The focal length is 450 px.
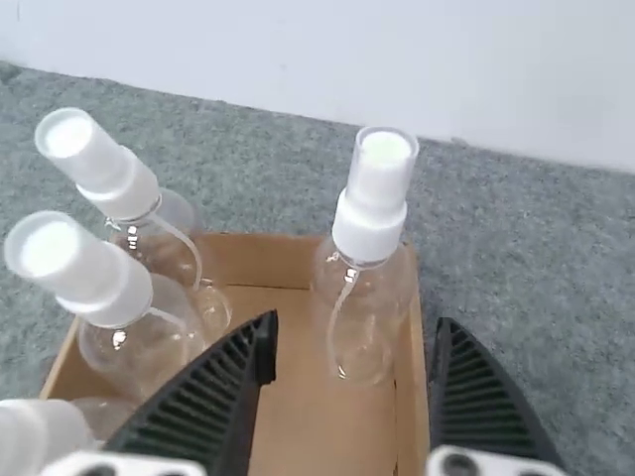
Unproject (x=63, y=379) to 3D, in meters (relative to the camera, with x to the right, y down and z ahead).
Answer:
(-0.113, 0.060, 0.192)

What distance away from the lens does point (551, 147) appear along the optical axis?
328 mm

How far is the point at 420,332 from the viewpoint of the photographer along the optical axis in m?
0.199

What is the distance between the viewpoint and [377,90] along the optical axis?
32.9cm

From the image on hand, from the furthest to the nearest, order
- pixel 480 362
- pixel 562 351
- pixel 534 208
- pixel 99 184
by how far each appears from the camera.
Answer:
pixel 534 208, pixel 562 351, pixel 99 184, pixel 480 362

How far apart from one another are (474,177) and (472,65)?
77 mm

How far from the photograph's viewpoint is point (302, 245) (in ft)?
0.765

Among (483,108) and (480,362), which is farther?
(483,108)

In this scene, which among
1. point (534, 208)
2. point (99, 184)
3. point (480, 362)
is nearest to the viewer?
point (480, 362)

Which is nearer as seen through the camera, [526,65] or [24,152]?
[526,65]

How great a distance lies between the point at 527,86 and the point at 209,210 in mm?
229

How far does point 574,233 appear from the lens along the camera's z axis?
0.298 metres

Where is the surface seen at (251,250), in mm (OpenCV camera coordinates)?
(-41, 6, 240)

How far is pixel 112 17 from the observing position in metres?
0.337

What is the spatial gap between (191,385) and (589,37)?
0.291 m

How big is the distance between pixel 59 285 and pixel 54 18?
1.102ft

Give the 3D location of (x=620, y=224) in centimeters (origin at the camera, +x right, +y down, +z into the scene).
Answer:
(19.8, -1.0, 30.4)

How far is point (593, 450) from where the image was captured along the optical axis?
218 mm

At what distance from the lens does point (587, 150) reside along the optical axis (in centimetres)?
32.4

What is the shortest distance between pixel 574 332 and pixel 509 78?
6.52 inches

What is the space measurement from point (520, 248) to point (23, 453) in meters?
0.276

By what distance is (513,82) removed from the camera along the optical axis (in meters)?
0.298
